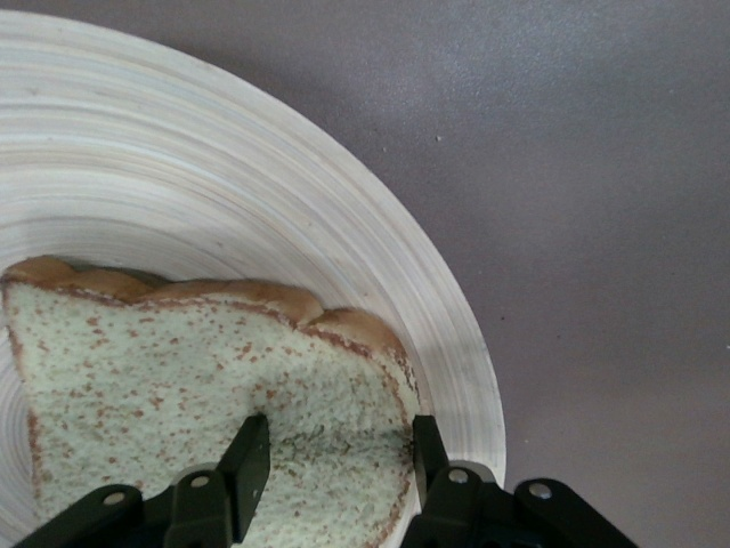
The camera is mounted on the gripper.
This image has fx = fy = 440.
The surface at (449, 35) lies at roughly 0.16 m from the camera.
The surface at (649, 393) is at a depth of 0.20 m.
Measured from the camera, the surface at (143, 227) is 0.15 m away.
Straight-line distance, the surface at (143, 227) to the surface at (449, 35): 0.13 m.
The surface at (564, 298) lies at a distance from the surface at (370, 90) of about 0.12 m.
